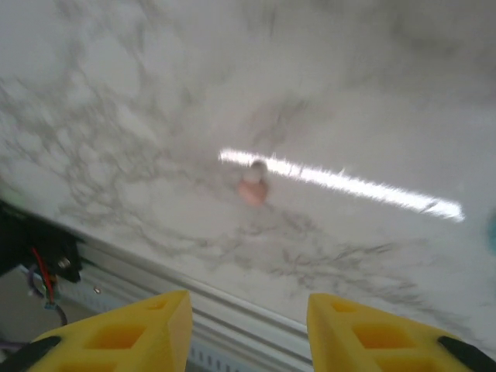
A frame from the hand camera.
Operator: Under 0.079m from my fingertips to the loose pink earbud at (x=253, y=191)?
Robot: no
